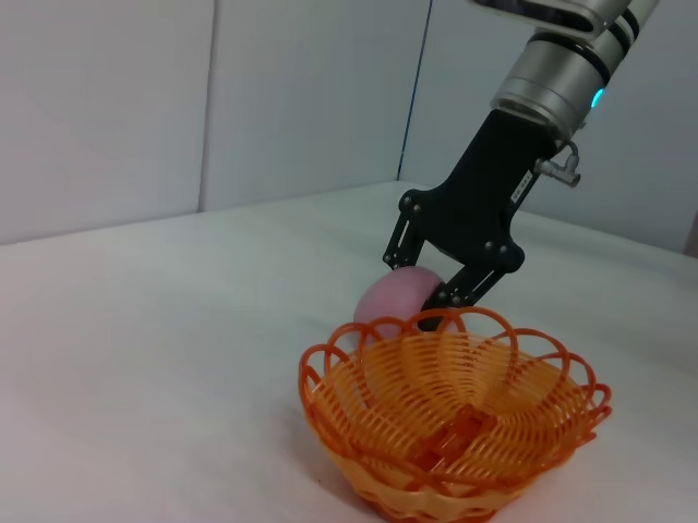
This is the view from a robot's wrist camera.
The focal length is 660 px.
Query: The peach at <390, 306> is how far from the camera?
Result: 38.0 cm.
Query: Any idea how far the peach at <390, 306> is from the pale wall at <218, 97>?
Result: 31.3 cm.
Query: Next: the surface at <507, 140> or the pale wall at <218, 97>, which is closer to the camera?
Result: The surface at <507, 140>.
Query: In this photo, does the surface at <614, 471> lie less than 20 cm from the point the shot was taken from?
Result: No.
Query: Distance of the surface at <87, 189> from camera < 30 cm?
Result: No.
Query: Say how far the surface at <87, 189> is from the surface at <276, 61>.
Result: 22.4 cm.
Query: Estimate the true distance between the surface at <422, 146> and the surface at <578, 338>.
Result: 45.6 cm.
